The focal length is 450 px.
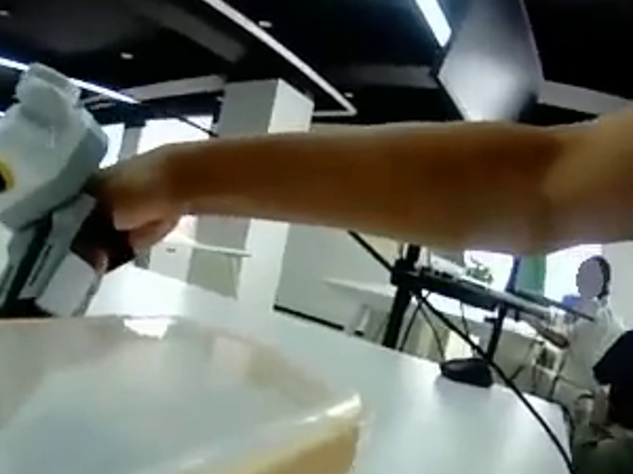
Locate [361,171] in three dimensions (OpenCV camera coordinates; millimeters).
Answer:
(28, -41, 275)

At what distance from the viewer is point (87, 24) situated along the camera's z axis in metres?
3.857

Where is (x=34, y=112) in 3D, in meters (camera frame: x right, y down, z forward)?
(-0.148, -0.076, 0.201)

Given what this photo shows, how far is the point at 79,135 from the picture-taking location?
8.51 inches

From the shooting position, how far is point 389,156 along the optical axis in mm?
274

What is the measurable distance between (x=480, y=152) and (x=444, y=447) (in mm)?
256

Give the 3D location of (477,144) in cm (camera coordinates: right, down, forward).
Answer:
(10.3, -6.3, 26.9)

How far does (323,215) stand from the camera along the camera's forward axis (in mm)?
289

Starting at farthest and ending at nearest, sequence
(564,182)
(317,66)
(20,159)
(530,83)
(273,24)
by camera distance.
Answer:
(317,66) > (273,24) > (530,83) > (564,182) > (20,159)

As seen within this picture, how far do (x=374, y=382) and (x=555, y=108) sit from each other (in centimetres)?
467.3

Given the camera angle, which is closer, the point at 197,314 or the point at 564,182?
the point at 564,182

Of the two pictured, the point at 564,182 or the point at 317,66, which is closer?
the point at 564,182

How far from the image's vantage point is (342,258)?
6.028 metres

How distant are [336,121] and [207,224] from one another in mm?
2617

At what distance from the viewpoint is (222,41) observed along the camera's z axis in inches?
171.52

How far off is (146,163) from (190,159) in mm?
29

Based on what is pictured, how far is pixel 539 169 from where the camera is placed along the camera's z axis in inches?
10.25

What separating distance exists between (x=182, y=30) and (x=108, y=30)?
0.827 m

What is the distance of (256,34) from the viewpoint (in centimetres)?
379.0

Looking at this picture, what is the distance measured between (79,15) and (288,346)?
14.813 ft

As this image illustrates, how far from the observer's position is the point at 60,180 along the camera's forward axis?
0.216 m

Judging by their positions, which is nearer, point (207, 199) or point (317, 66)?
point (207, 199)

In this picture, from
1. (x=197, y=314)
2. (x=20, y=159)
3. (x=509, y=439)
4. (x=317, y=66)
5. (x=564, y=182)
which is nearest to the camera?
(x=20, y=159)
